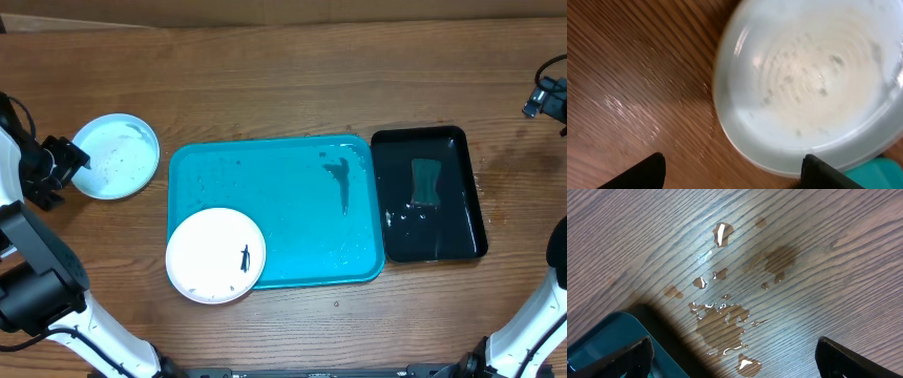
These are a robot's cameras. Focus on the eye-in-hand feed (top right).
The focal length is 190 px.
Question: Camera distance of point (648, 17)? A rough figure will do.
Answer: 13 cm

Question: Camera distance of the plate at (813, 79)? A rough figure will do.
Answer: 17 cm

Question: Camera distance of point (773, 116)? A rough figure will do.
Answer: 18 cm

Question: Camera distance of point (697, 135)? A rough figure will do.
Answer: 18 cm

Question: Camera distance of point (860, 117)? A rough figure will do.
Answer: 19 cm

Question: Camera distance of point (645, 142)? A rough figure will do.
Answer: 17 cm

